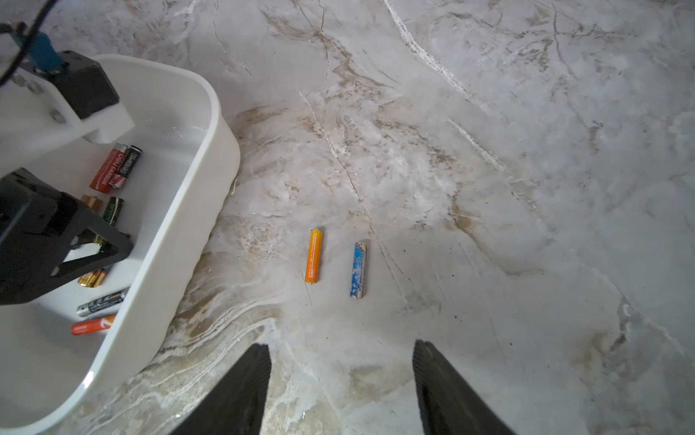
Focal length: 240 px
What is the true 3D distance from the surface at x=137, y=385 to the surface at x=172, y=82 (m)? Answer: 0.236 m.
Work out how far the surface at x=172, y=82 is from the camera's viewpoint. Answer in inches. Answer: 8.3 in.
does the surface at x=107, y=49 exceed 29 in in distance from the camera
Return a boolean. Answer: False
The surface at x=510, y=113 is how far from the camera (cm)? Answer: 24.2 cm.
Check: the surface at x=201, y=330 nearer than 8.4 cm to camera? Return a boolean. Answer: False
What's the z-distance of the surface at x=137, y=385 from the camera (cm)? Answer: 19.6 cm.
